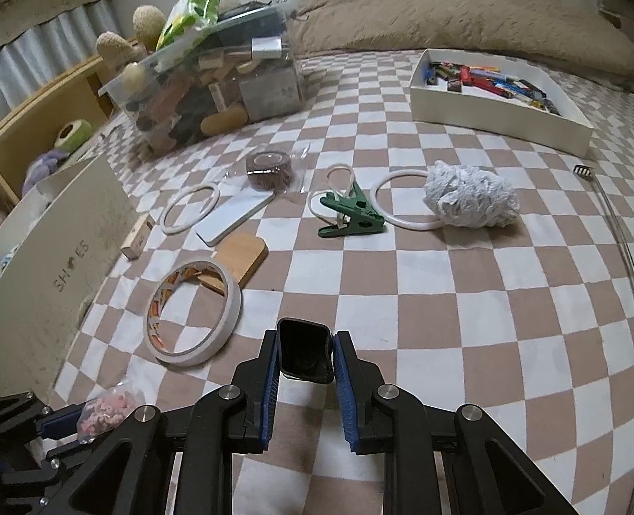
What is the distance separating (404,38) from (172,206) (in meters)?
0.761

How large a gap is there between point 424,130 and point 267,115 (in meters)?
0.273

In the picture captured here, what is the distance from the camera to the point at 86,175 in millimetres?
224

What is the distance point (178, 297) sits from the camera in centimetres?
21.4

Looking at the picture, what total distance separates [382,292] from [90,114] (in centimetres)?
133.8

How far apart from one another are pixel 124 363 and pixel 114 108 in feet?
4.248

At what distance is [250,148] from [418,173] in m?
0.232

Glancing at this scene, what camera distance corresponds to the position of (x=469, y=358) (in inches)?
5.38

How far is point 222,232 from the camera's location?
0.812 ft

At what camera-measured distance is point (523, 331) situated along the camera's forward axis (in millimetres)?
137

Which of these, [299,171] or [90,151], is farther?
[90,151]

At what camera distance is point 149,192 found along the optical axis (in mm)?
364

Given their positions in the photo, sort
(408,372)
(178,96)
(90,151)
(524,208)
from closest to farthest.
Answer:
1. (408,372)
2. (524,208)
3. (178,96)
4. (90,151)

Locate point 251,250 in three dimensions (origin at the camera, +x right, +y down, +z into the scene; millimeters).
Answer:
(-52, -6, 219)

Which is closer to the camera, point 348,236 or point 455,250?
point 455,250

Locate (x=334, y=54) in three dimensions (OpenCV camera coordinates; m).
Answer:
(0.058, -0.616, 0.685)

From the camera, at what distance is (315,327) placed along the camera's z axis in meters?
0.118

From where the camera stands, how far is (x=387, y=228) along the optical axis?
0.215 m

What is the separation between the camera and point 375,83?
0.446m

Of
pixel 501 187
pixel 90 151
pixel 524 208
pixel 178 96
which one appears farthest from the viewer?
pixel 90 151

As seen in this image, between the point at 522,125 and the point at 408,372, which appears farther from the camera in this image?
the point at 522,125

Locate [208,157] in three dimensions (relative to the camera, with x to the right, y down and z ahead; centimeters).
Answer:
(-16.5, -15.4, 38.6)

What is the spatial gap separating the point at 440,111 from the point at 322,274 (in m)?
0.278
